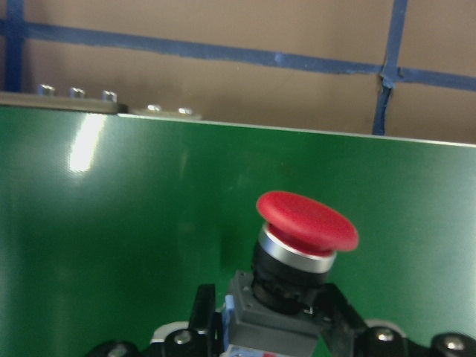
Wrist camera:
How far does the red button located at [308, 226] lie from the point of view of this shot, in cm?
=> It's 13.9 cm away.
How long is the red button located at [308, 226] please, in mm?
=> 46 mm end to end.
